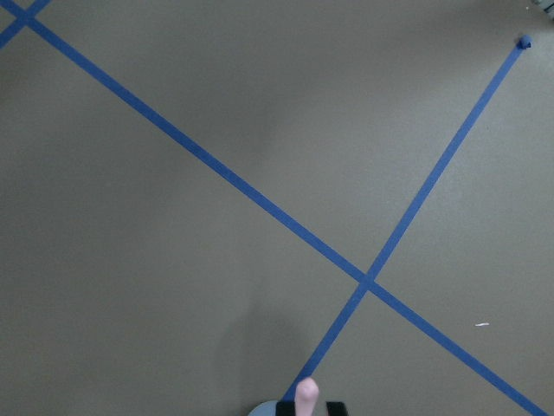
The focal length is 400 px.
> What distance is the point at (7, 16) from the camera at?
roughly 14.2 in
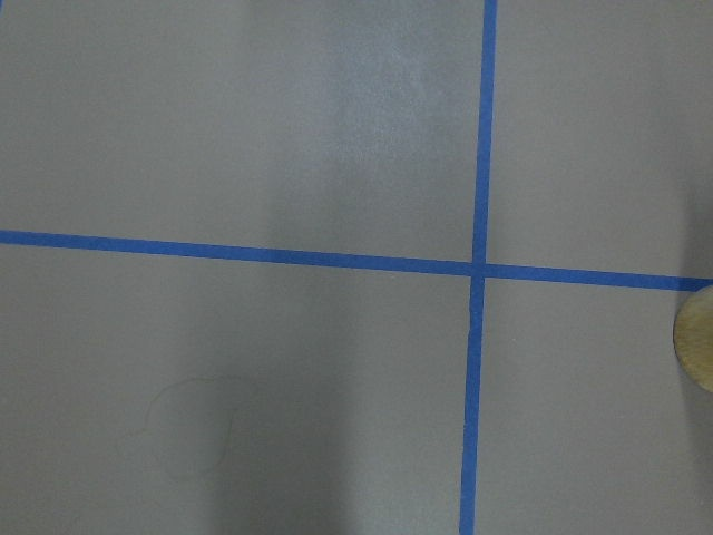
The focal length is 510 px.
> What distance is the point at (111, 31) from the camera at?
roughly 16.1 in
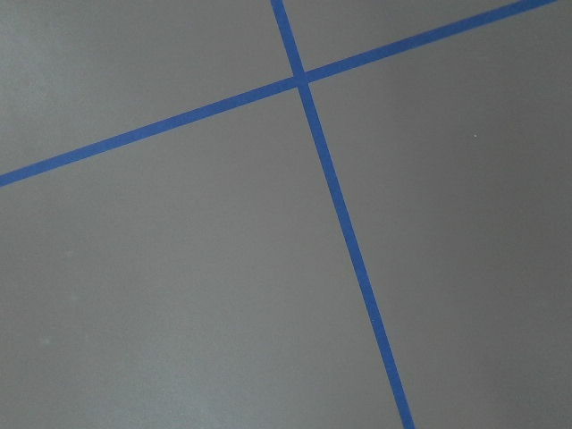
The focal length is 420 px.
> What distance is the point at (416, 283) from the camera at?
roughly 14.9 in
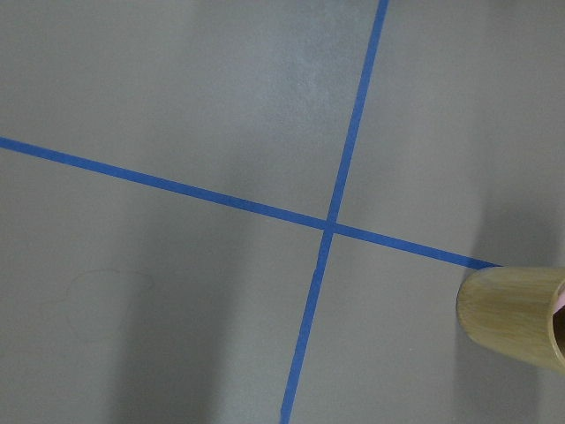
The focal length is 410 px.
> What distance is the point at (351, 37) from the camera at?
roughly 17.2 in
